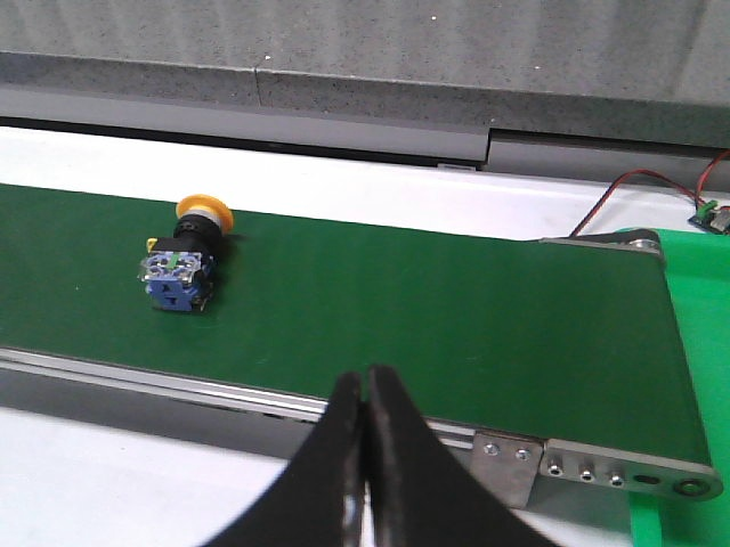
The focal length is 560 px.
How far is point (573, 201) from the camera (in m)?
0.532
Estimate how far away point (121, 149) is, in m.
0.618
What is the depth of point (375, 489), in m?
0.093
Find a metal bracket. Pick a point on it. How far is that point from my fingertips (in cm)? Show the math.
Where the fingertips would meet: at (375, 414), depth: about 11.7 cm
Metal bracket: at (505, 460), depth: about 29.0 cm
Forward = object depth - fingertip depth = 29.0 - 11.7 = 17.3 cm
Right of the fingertips: about 7.1 cm
Down from the fingertips: about 7.1 cm
Total distance = sqrt(forward^2 + right^2 + down^2) = sqrt(17.3^2 + 7.1^2 + 7.1^2) = 20.0 cm
